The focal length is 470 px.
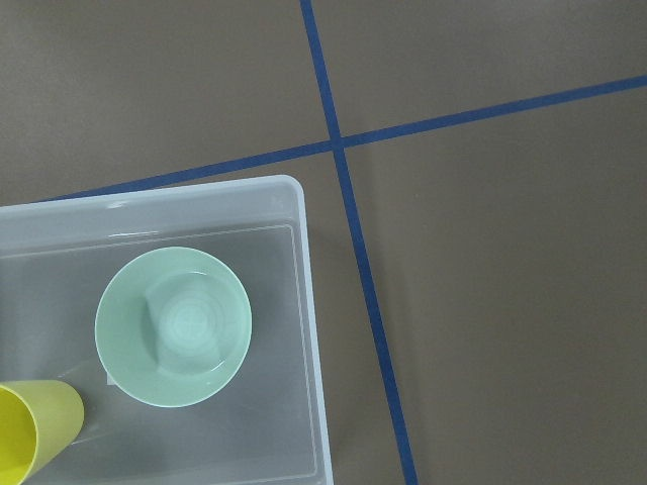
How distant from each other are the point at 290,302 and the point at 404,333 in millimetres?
99

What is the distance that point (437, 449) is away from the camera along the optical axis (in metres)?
0.38

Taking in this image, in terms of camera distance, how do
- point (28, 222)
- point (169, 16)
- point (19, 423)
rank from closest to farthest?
1. point (28, 222)
2. point (19, 423)
3. point (169, 16)

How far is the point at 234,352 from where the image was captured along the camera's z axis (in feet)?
1.28

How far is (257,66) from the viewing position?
42.5 centimetres

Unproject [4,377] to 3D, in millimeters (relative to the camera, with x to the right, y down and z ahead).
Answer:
(-269, 111, 394)

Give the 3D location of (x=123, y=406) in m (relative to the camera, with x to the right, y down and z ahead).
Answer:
(-0.166, 0.134, 0.390)

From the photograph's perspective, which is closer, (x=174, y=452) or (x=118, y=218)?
(x=118, y=218)

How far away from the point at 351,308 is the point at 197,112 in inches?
8.70

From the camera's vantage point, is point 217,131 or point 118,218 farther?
point 217,131

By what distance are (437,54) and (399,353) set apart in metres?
0.27

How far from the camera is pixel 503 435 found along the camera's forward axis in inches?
15.04

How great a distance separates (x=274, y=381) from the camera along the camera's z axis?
1.280 feet

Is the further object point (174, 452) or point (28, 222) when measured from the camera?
point (174, 452)

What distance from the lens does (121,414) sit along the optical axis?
0.39m

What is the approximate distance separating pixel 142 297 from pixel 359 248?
7.47 inches

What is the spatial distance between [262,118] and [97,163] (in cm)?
15.1

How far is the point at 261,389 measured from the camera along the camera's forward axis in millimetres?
390

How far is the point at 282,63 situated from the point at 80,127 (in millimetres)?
191

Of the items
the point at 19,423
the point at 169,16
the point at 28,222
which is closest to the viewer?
the point at 28,222

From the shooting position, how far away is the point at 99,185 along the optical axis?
41.5 cm

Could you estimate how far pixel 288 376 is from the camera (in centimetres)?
39.0

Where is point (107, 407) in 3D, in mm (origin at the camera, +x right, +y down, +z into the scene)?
(-180, 135, 390)
